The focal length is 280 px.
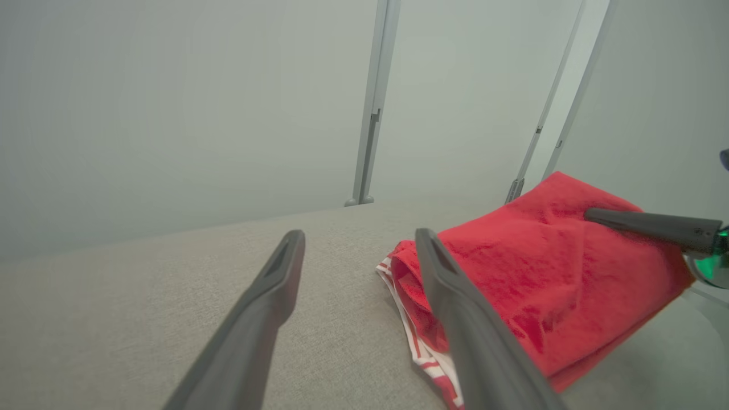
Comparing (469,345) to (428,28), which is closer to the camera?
(469,345)

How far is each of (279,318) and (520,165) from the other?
1466 mm

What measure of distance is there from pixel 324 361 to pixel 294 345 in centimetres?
2.5

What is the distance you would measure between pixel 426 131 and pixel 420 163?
0.343ft

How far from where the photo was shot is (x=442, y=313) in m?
0.081

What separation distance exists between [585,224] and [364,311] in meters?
0.201

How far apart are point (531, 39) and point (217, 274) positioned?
4.061ft

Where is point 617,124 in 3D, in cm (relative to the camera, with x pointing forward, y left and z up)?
(99.7, -93.7, 34.3)

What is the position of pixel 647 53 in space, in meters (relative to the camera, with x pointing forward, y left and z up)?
(0.900, -0.974, 0.565)

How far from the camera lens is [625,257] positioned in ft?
0.670

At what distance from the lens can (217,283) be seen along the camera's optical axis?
25.0 centimetres

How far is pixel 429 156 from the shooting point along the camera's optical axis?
3.101 ft

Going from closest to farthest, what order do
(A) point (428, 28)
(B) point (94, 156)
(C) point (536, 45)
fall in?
(B) point (94, 156), (A) point (428, 28), (C) point (536, 45)

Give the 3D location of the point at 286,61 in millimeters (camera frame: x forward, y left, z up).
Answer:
(580, 163, 328)

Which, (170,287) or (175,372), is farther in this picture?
(170,287)

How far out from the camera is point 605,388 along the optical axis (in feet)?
0.728

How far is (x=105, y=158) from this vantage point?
1.558 feet

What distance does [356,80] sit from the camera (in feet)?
2.265

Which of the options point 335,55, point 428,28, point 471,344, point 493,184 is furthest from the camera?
point 493,184

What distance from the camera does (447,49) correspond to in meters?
0.801

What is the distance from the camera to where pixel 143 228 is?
1.820 ft

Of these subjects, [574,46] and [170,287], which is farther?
[574,46]

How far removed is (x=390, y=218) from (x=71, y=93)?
0.544 meters
